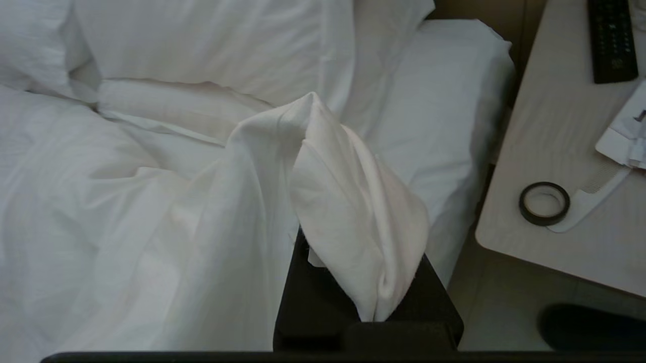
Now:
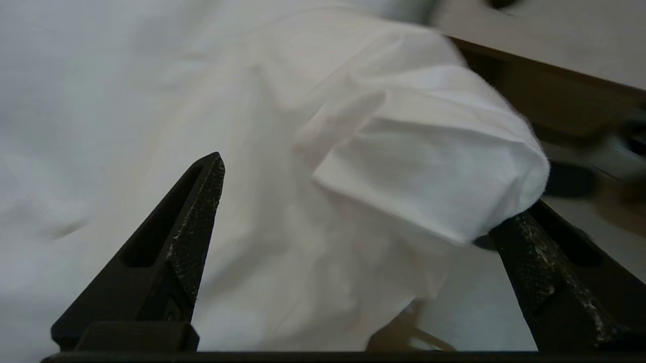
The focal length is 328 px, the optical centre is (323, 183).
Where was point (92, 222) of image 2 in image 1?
out of view
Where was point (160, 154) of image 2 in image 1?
out of view
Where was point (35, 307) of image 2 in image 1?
out of view
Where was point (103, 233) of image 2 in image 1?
out of view
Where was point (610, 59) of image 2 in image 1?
out of view
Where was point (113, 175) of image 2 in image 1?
out of view
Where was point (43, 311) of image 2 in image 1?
out of view
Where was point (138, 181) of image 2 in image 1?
out of view
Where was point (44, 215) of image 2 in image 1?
out of view
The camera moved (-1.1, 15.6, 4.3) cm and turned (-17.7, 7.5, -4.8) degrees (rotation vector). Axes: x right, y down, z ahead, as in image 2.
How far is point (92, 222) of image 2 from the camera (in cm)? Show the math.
Match in image 1: out of view, so can't triangulate
Estimated depth ~ 36.5 cm
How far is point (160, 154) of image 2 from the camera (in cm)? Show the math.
Match in image 1: out of view, so can't triangulate
Estimated depth ~ 34.2 cm
